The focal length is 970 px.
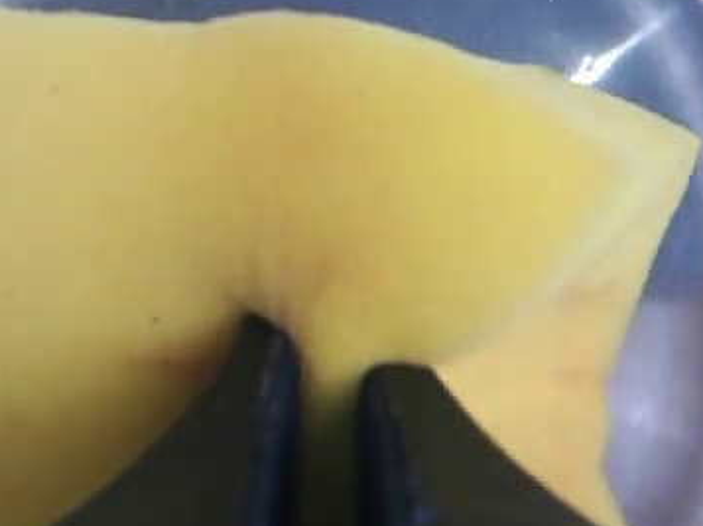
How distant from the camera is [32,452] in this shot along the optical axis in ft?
0.414

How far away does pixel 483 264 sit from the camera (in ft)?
0.400

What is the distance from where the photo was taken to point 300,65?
0.127 meters

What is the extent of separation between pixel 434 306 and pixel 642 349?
11.4 cm

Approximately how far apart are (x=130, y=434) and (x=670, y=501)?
13.3 centimetres

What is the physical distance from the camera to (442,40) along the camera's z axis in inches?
9.41

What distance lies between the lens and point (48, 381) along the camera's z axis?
0.127 meters

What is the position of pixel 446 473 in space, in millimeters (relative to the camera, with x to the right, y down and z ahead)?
(8, 17, 82)

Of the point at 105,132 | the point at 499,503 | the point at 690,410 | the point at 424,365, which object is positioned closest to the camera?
the point at 499,503

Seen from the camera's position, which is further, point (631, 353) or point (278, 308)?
point (631, 353)

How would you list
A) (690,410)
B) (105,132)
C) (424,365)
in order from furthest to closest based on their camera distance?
1. (690,410)
2. (105,132)
3. (424,365)

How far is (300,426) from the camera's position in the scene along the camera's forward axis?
9.0 cm

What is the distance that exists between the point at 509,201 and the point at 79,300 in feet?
0.188

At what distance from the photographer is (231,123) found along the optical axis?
0.421 ft

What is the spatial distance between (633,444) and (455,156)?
11.5 cm

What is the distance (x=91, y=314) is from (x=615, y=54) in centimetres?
15.1

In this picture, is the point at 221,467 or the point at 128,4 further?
the point at 128,4

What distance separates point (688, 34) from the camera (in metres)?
0.227

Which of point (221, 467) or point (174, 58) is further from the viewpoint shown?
point (174, 58)

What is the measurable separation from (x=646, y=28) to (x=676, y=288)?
61mm

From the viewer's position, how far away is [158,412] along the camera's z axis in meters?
0.124

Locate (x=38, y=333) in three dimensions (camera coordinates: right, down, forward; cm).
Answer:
(-4.1, 0.9, 12.8)

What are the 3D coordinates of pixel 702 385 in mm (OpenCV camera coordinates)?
(75, 26, 216)
